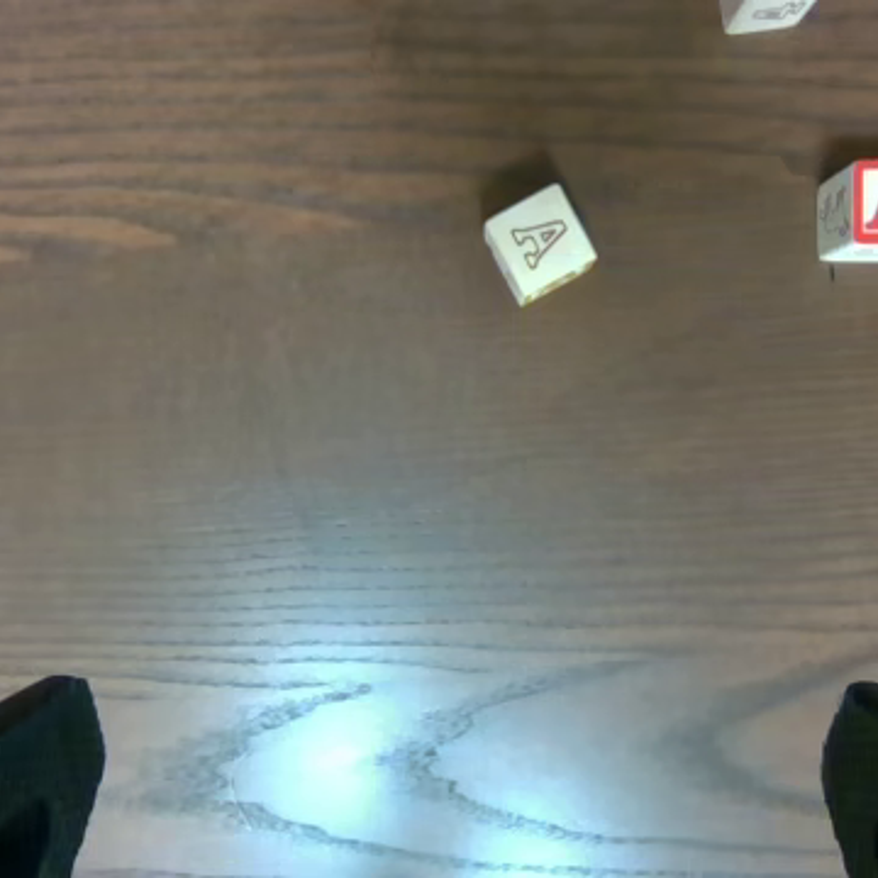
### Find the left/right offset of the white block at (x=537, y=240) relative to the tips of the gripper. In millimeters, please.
Roughly 30 mm right.

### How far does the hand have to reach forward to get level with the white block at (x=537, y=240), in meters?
0.212 m from the fingertips.

